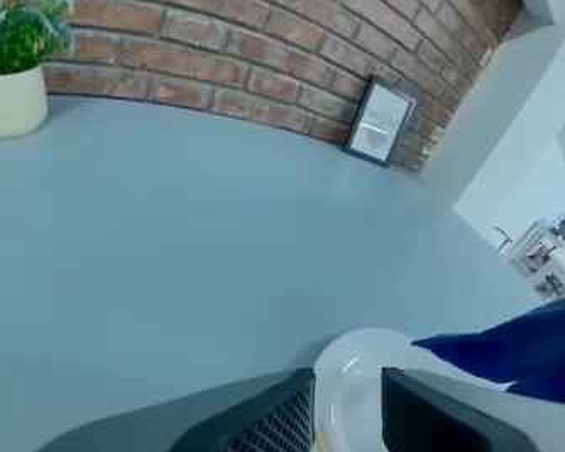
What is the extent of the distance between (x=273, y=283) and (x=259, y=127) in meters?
0.411

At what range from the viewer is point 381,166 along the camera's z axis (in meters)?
0.665

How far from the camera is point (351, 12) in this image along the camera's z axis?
0.443 meters

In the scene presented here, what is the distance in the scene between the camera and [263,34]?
445mm

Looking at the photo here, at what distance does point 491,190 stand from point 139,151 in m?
1.001

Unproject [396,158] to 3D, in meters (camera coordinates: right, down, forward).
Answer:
(0.360, -0.228, 0.758)

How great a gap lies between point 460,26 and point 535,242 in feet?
8.999

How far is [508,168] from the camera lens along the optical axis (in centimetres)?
65.6

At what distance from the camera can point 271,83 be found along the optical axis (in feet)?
1.692

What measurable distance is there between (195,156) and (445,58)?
2.298 ft

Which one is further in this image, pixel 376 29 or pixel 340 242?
pixel 376 29

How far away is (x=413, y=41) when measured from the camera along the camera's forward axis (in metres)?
0.508

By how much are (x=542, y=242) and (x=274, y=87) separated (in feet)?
10.126

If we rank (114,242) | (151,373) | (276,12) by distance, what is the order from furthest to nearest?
1. (276,12)
2. (114,242)
3. (151,373)

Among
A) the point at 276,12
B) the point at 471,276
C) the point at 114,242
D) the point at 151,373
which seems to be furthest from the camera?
the point at 276,12

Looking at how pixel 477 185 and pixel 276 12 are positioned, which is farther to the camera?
pixel 477 185

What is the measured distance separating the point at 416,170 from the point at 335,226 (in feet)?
2.147

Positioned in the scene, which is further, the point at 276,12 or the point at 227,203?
the point at 276,12

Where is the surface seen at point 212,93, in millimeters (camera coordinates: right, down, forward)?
(-148, -262, 497)

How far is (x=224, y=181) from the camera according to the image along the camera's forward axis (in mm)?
341

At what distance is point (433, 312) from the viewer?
0.261 m

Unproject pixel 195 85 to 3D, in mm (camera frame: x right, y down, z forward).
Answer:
(-177, -270, 476)

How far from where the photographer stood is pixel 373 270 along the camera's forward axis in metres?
0.291
